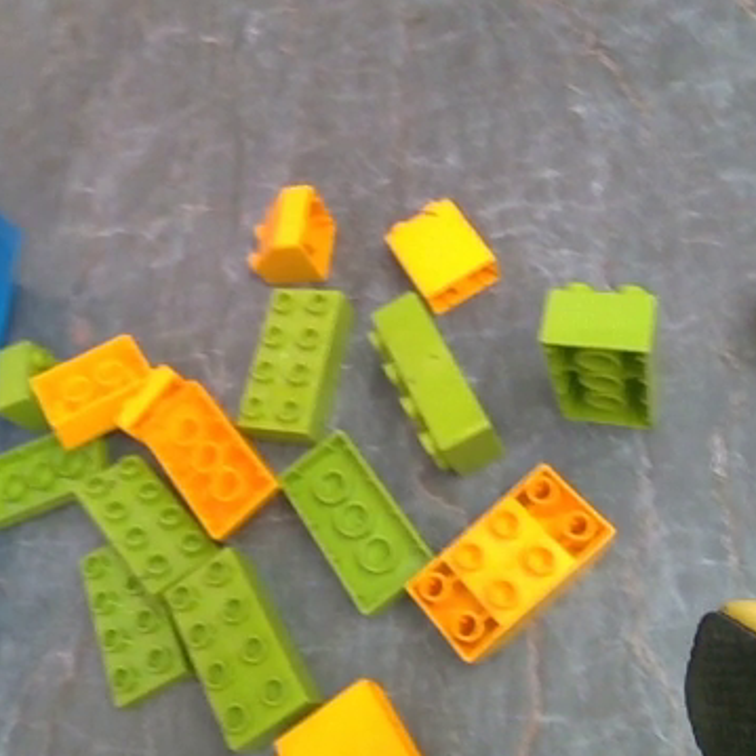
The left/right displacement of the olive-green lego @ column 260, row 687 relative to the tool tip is 1.0 cm left.
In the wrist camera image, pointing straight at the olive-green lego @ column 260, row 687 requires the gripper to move down.
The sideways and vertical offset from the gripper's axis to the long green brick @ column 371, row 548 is 2.9 cm right and 13.1 cm down.
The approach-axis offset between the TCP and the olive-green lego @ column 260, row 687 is 13.1 cm.
